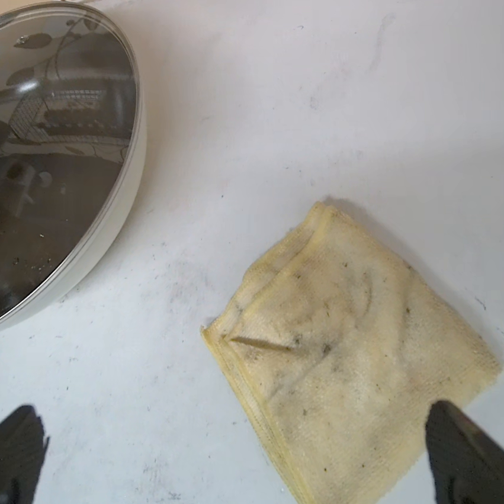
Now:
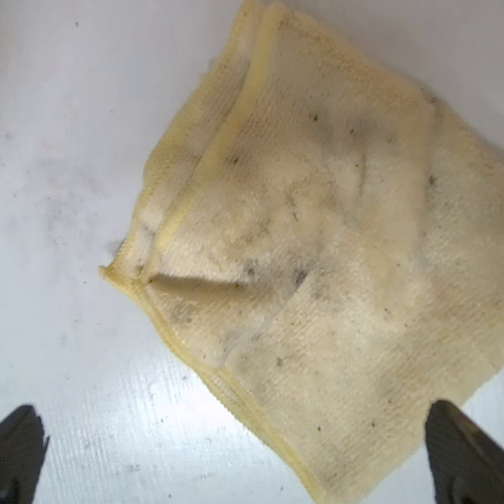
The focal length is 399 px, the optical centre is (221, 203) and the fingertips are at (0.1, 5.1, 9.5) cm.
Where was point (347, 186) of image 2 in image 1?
[360, 304]
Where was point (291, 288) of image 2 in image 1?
[320, 355]
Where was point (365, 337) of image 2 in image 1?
[362, 403]
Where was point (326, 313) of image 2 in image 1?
[339, 381]
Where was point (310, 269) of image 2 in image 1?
[332, 346]
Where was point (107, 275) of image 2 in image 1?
[203, 333]
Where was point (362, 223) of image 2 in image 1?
[366, 327]
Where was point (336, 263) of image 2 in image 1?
[349, 351]
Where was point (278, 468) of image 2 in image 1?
out of view
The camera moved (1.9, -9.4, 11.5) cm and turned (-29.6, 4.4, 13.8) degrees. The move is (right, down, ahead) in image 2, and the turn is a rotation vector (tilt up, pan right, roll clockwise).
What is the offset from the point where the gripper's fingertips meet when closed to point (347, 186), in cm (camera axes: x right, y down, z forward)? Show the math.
In image 1: (360, 304)
Lens distortion: small, but non-square pixels can throw off triangulation
Depth by eye ≈ 15.4 cm
Right of the camera = (x - centre x) * depth / focal length = (347 - 221) * 15.4 / 399 = 4.9 cm
Down from the camera = (y - centre y) * depth / focal length = (186 - 203) * 15.4 / 399 = -0.7 cm
From the fingertips = (right, down, depth) - fingertips = (4.9, -0.7, 15.4) - (0.1, 5.1, 9.5) = (4.8, -5.8, 5.9) cm
Would the fingertips close on that exact spot? no
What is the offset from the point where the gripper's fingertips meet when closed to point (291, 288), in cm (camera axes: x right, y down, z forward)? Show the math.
In image 1: (320, 355)
Lens distortion: small
Without the rotation = (320, 355) rotated by (29.6, -4.4, -13.8) degrees = (291, 120)
Shift in y = 120 - 288 = -168 px
Pixels from centre = 120 - 203 = -83 px
Depth = (focal length * move down - pixels from centre * move ahead) / shift = (399 * (-9.4) - (-83) * 11.5) / (-168) = (-3750.6 - (-954.5)) / (-168) = -2796.1 / (-168) = 16.6 cm
Right of the camera ≈ 2.9 cm
Down from the camera ≈ 3.3 cm
From the fingertips = (right, down, depth) - fingertips = (2.9, 3.3, 16.6) - (0.1, 5.1, 9.5) = (2.8, -1.8, 7.1) cm
Would the fingertips close on that exact spot? no
